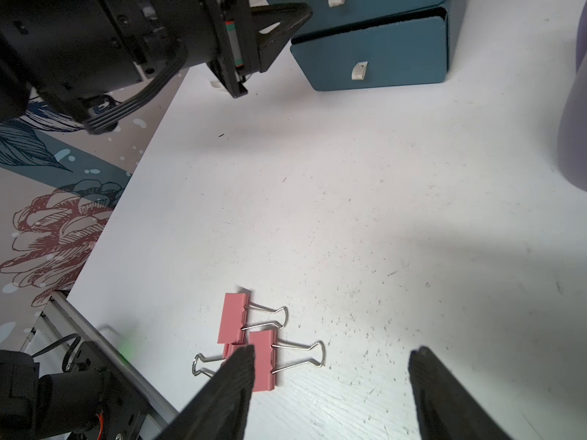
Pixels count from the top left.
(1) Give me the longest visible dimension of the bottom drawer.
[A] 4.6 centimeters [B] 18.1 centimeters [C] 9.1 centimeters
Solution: [B]
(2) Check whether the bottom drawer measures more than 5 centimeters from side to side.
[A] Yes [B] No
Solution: [A]
